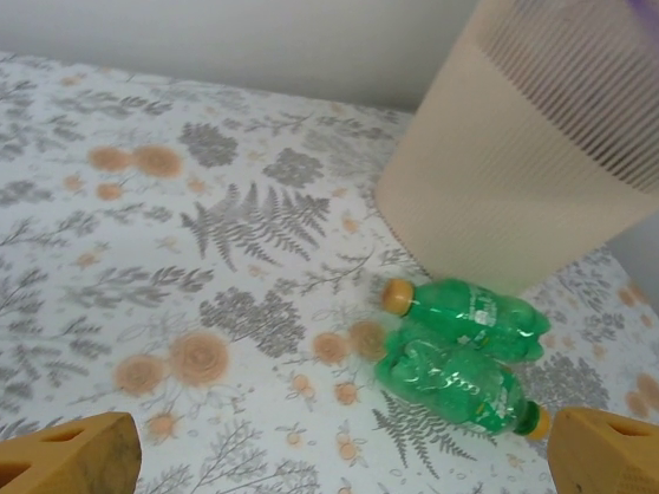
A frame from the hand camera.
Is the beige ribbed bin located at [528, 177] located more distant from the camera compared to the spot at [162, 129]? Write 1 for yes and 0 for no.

0

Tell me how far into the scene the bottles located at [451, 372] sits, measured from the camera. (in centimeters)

34.8

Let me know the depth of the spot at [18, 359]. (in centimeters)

28.7

